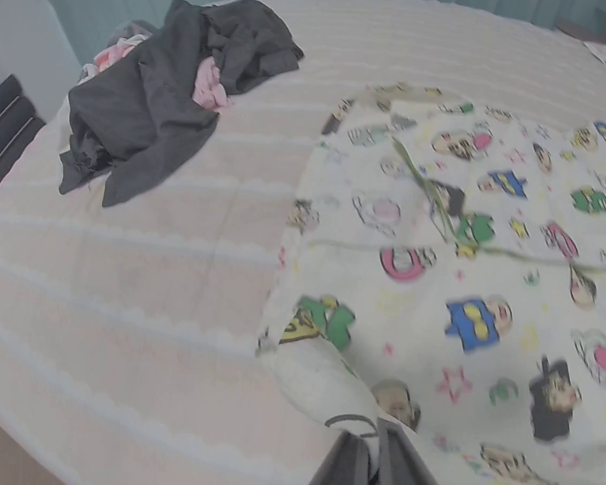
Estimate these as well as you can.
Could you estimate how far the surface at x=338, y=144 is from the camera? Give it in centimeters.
30.6 cm.

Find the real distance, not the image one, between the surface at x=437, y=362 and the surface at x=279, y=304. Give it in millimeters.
120 mm.

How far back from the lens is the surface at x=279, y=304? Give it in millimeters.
203 mm.

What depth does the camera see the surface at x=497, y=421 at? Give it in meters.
0.129 m.

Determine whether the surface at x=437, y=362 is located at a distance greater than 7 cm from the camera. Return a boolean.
True

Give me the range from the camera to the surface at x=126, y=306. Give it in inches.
9.2 in.

